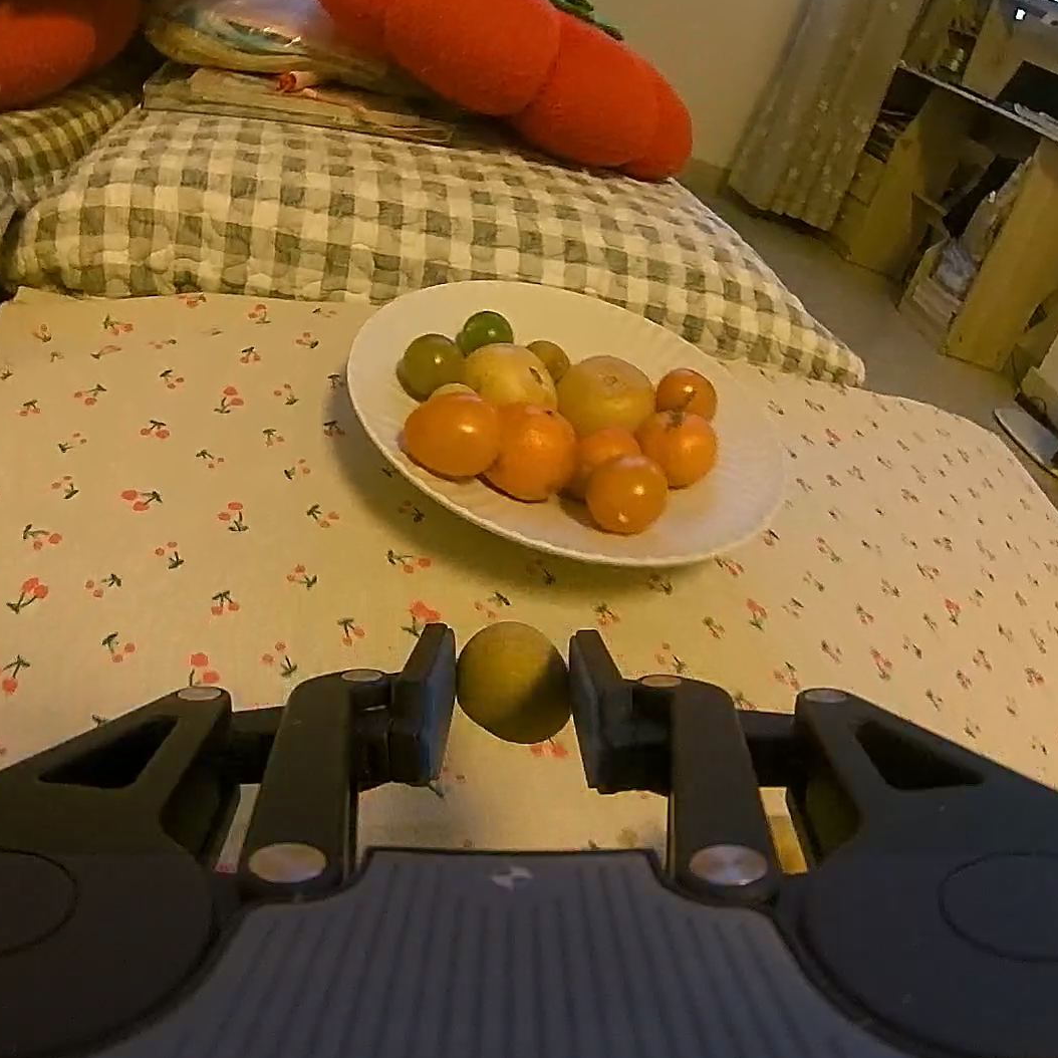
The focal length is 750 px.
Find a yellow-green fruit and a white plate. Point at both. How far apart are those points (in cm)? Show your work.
Yellow-green fruit: pixel (512, 687), depth ≈ 13.5 cm
White plate: pixel (735, 500), depth ≈ 32.7 cm
Gap in the image plane ≈ 10.5 cm
Depth gap = 32.7 - 13.5 = 19.2 cm
Straight-line distance = √(gap in the image plane² + depth gap²) = √(10.5² + 19.2²) = 21.9 cm
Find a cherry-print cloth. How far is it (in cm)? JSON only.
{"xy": [139, 500], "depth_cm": 28.3}
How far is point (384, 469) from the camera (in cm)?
33.5
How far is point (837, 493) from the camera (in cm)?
43.0
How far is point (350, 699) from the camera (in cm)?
9.9
